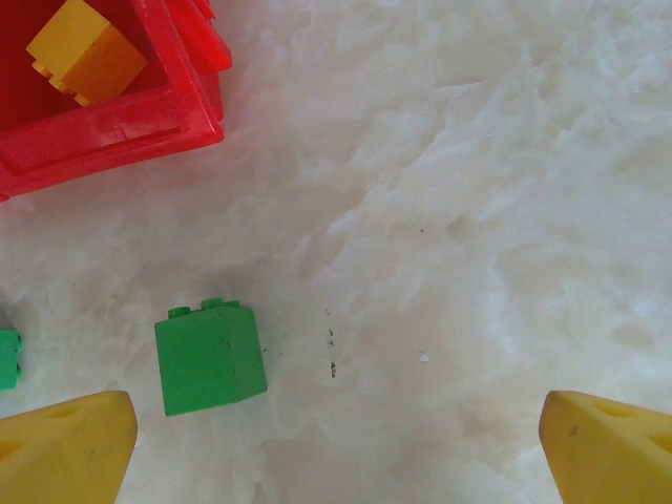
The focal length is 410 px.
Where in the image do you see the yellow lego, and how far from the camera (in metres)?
(86, 48), 0.202 metres

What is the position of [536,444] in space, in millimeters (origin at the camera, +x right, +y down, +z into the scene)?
(79, 74, 161)

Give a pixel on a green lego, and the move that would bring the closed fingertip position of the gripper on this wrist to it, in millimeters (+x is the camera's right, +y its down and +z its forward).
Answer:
(210, 359), offset (-50, 5, 69)

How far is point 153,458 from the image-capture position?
0.195 meters

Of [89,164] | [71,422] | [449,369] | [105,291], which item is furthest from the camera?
[105,291]

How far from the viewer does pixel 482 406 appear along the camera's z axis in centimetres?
16.8

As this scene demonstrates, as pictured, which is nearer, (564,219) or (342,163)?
(564,219)

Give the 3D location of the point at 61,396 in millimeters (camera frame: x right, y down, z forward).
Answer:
(-142, 72, 211)

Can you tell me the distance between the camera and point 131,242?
21.8cm

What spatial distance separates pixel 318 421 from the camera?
0.181m

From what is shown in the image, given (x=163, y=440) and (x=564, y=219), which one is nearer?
(x=564, y=219)

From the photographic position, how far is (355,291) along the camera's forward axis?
187mm

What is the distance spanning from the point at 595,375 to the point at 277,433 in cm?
13.4

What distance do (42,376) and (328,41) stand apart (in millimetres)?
231

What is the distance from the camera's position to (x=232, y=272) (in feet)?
0.664

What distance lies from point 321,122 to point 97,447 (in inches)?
6.62

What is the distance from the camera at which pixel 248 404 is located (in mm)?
189

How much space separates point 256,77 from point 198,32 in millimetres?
39

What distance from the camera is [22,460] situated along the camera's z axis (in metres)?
0.063
